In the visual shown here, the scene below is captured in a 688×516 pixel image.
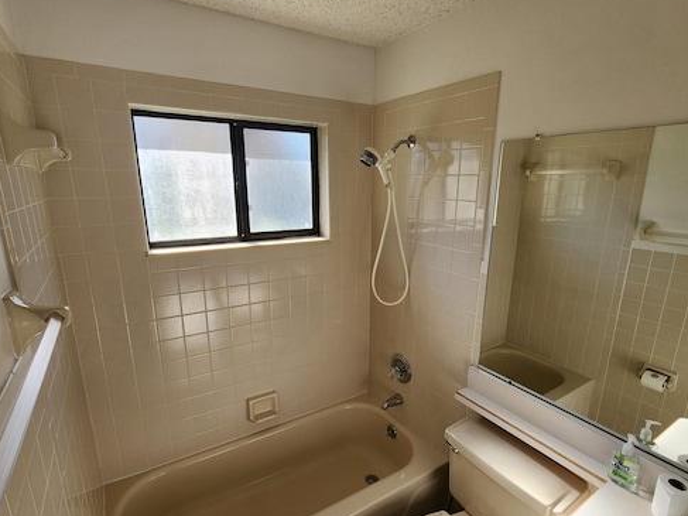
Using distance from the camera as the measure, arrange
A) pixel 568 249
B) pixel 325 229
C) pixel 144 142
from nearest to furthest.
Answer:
pixel 568 249, pixel 144 142, pixel 325 229

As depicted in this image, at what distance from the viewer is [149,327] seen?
165 cm

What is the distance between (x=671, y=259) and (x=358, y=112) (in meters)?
1.54

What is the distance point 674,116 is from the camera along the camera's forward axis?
974mm

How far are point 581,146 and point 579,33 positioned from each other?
1.14 feet

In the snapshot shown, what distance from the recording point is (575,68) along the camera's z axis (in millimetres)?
1167

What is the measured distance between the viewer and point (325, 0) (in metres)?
1.48

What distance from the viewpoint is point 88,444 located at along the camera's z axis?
1452 mm

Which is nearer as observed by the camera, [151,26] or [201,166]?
[151,26]

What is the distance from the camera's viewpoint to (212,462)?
187cm

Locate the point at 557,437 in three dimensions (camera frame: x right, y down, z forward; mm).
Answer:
(805, 679, 1286)

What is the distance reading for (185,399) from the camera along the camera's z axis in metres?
1.79

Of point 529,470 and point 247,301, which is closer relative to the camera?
point 529,470

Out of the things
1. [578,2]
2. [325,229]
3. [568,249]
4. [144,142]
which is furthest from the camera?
[325,229]

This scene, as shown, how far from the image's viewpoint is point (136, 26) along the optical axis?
4.82 feet

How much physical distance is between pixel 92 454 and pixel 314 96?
76.5 inches

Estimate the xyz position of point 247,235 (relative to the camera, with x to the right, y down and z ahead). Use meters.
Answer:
(-0.51, -0.11, 1.90)

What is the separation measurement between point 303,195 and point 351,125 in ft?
1.55

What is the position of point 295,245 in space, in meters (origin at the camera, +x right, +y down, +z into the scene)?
(-0.26, -0.06, 1.94)

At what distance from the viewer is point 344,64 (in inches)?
75.6

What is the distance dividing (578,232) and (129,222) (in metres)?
1.83

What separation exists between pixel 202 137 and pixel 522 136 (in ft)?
4.68

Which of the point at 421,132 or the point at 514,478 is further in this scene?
the point at 421,132
